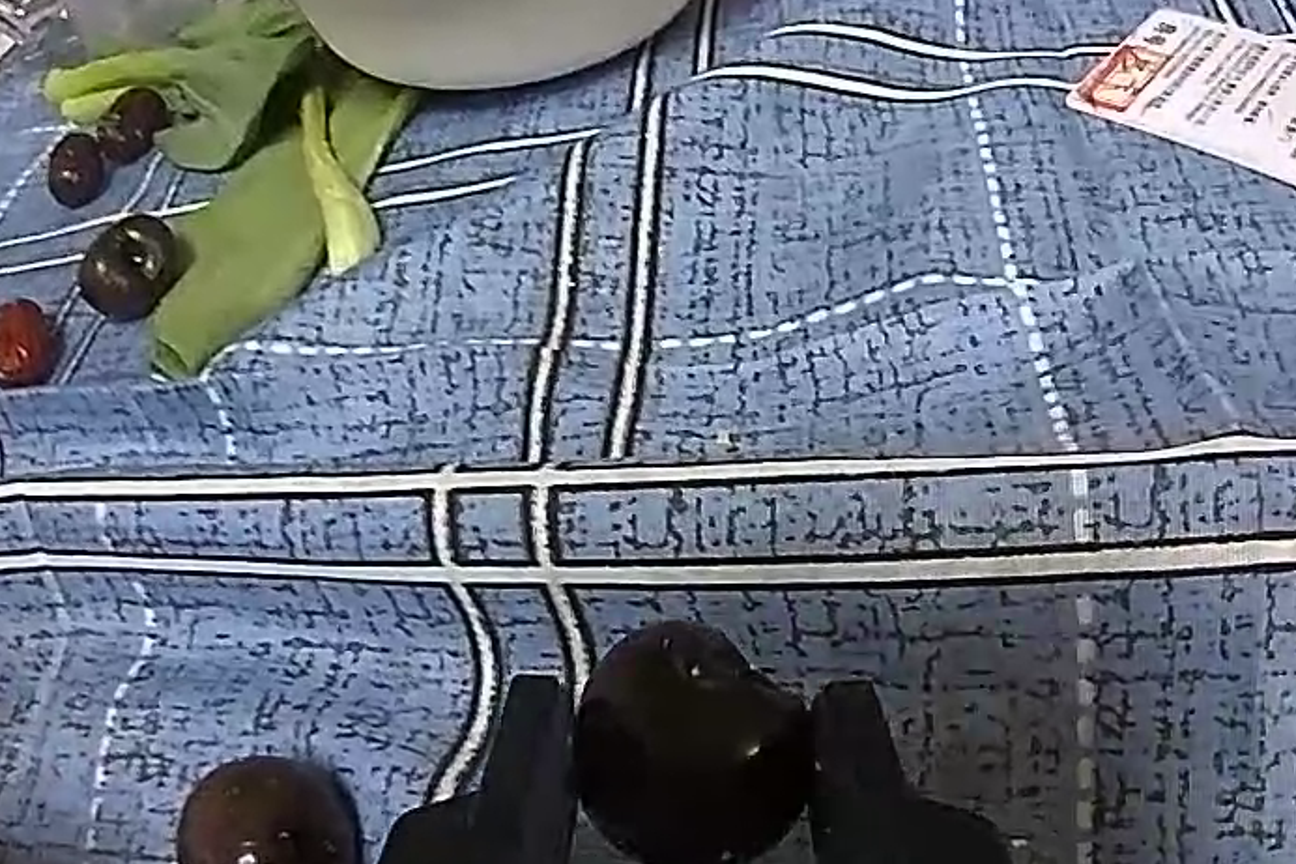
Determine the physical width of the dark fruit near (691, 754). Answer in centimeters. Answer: About 2.7 cm
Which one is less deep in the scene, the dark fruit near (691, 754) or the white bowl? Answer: The dark fruit
